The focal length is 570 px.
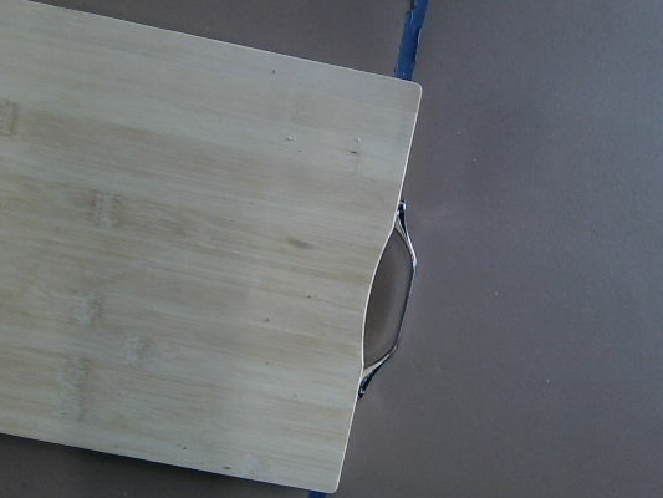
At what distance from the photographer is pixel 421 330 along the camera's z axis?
34.7cm

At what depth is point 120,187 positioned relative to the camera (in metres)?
0.323

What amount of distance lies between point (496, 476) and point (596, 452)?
0.064 m

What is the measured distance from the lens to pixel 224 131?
1.051 feet

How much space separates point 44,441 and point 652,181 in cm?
39.6

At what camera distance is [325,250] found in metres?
0.329

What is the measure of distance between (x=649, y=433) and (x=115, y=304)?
0.333 m

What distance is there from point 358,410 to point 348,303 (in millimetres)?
70

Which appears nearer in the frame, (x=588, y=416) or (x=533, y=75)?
(x=533, y=75)

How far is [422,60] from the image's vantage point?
0.328 metres

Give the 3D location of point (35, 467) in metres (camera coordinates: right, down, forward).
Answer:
(-0.180, 0.133, 0.354)

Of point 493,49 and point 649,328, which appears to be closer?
point 493,49

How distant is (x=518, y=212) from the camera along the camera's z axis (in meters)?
0.339

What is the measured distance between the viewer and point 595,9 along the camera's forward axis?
32.5cm

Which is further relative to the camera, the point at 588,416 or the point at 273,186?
the point at 588,416

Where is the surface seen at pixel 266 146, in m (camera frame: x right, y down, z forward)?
(-0.036, -0.058, 0.321)

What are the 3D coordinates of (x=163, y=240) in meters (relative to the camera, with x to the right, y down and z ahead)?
(-0.095, -0.005, 0.327)

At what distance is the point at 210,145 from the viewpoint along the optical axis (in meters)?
0.321

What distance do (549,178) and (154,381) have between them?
26.0 cm

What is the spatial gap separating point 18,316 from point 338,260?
188 mm

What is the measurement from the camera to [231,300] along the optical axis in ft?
1.087
